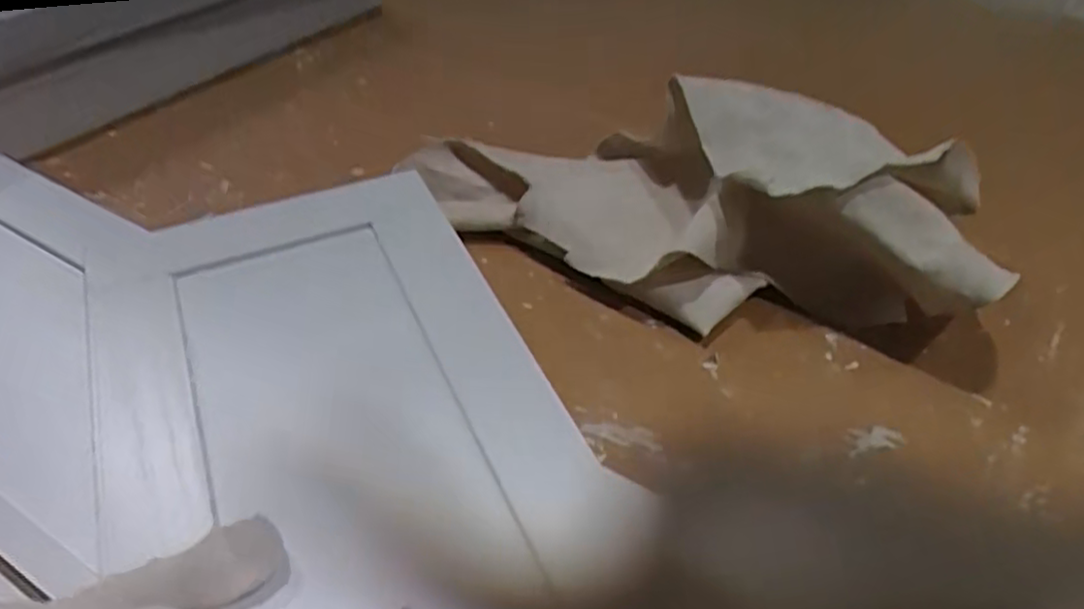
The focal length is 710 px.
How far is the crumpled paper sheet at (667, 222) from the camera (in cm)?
42.7
